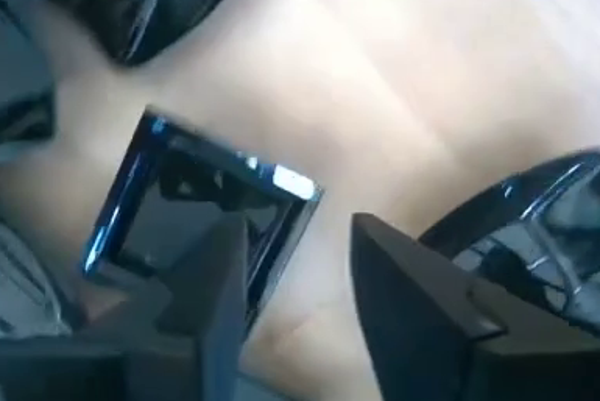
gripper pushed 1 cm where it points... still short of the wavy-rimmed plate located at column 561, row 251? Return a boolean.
true
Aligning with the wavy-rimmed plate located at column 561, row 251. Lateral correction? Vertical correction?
right by 7.2 cm, then down by 1.6 cm
